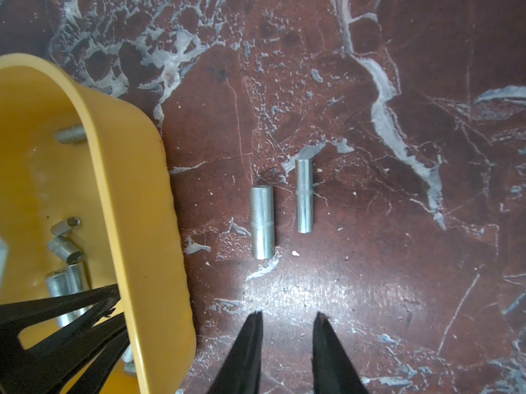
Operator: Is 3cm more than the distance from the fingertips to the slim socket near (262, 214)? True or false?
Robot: False
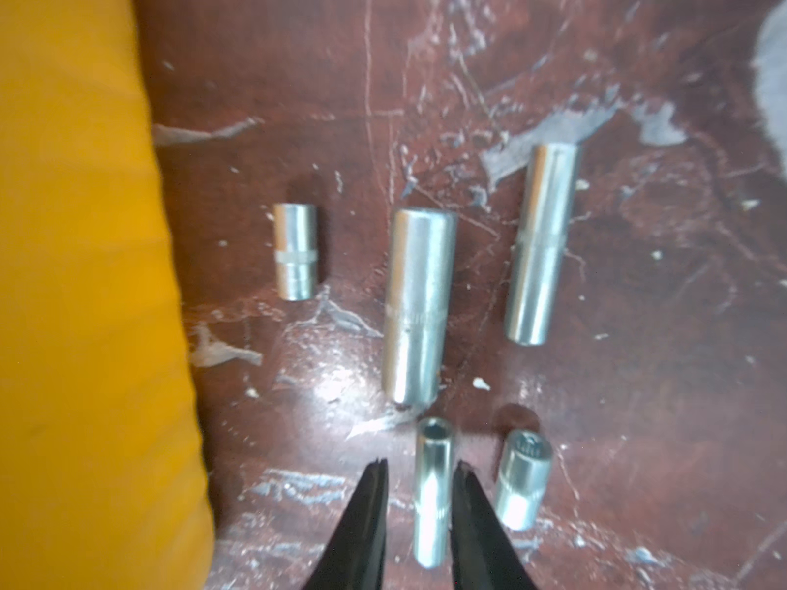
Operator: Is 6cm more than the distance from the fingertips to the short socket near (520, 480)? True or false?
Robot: True
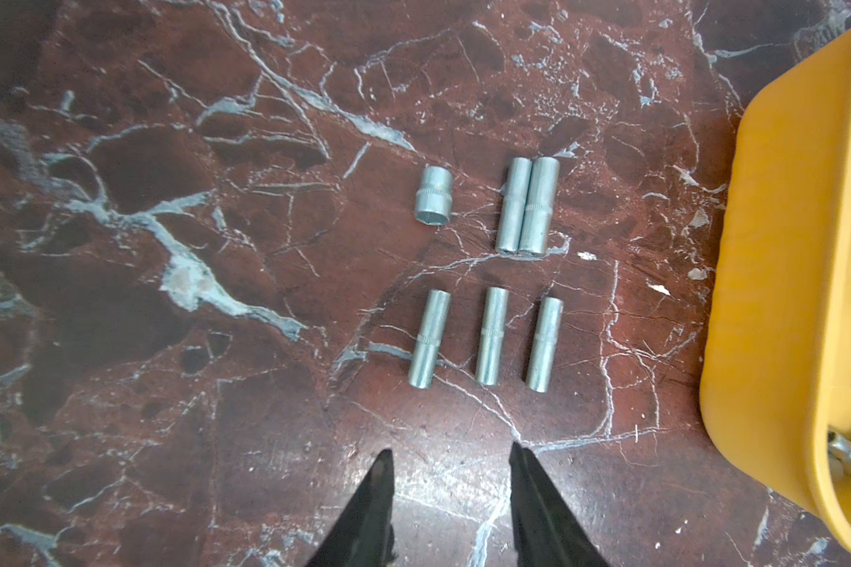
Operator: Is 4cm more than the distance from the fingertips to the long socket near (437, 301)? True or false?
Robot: False
